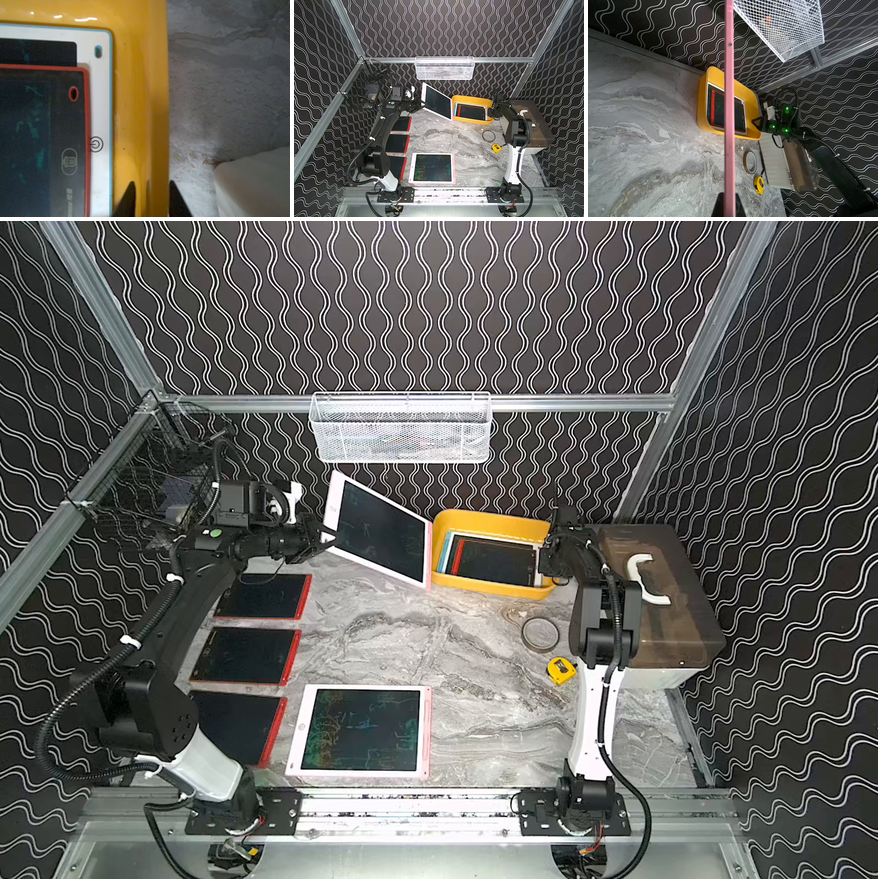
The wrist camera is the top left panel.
How much does the wrist need to advance for the fingertips to be even with the red-framed tablet at (21, 142)? I need it in cm. A rough figure will do. Leave out the unit.
2
Does the end effector need a leftward or rightward shift to align with the red-framed tablet at (21, 142)?
left
